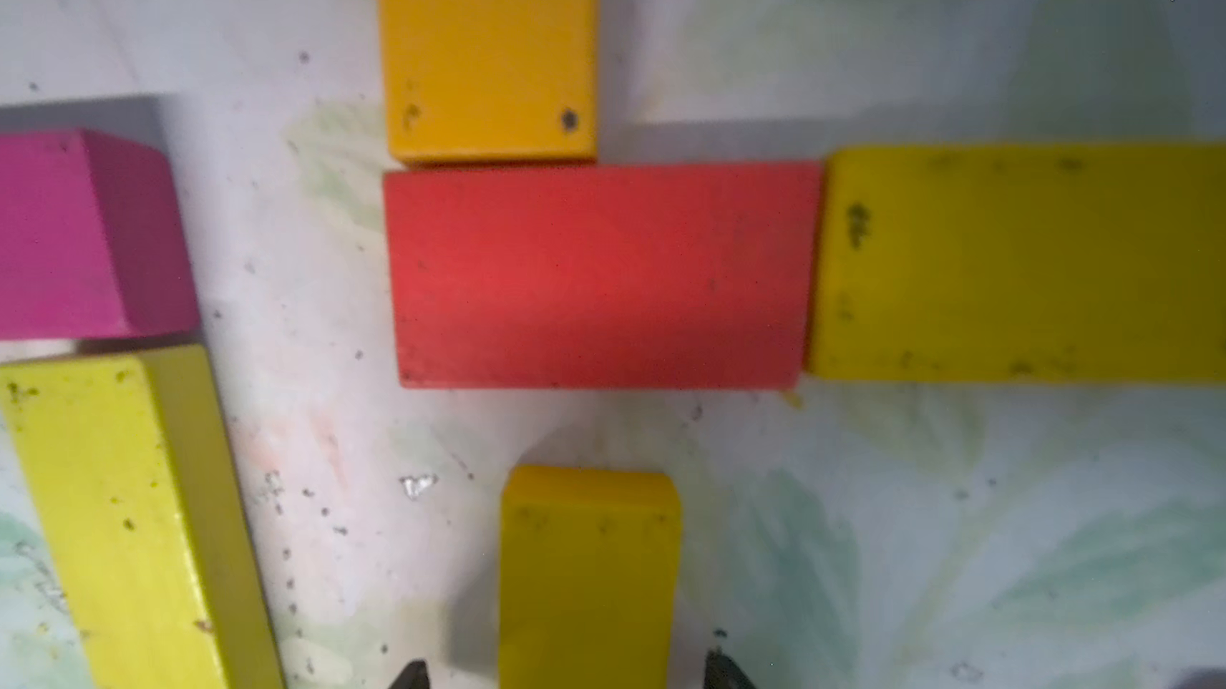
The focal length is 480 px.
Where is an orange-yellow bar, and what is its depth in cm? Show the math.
Pixel: (490, 63)
Endpoints: (382, 62), (597, 62)
Apparent size = 597 - 382 = 215 px
Actual size ≈ 2.8 cm
Depth = focal length * actual size / apparent size = 480 * 2.8 / 215 = 6.3 cm
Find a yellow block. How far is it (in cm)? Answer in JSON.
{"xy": [1023, 263], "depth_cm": 6.3}
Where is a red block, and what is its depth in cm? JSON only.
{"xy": [597, 277], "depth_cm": 6.8}
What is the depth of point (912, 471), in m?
0.085
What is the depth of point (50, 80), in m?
0.082
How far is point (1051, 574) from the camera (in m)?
0.088
